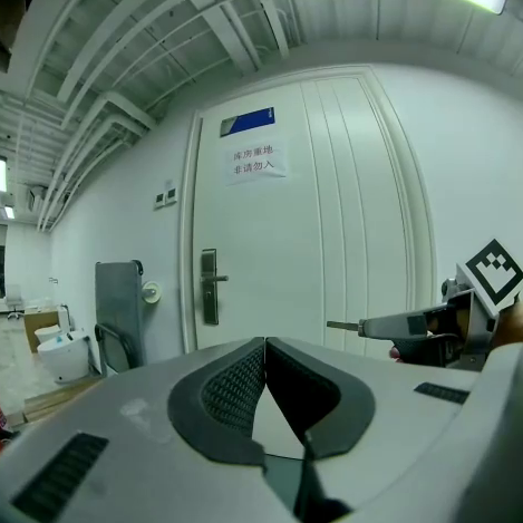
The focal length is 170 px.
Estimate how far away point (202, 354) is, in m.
0.082
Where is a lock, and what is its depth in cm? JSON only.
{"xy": [210, 287], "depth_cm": 70.6}
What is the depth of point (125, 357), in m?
0.659
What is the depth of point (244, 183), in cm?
69.3
